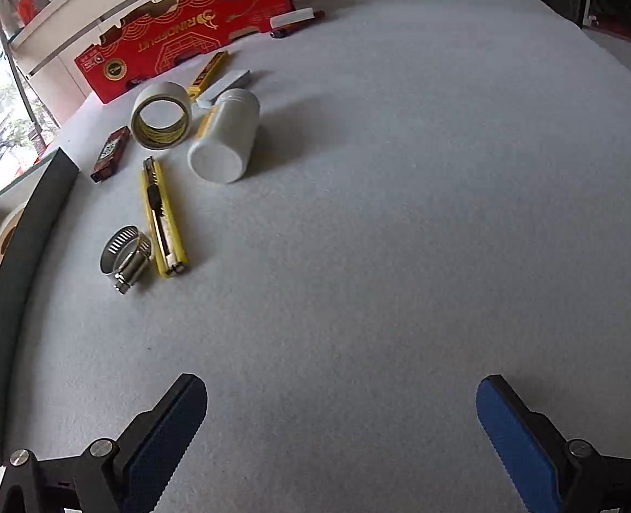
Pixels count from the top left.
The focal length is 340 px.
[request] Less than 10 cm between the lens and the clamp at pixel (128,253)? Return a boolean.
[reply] False
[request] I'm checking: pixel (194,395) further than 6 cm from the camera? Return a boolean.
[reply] True
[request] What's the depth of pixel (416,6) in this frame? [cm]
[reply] 30.9 cm
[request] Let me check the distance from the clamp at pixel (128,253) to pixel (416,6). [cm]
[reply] 39.9 cm
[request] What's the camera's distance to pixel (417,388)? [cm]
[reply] 11.1 cm
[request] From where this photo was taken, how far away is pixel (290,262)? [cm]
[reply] 15.3 cm
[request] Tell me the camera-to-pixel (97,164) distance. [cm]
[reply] 24.2 cm
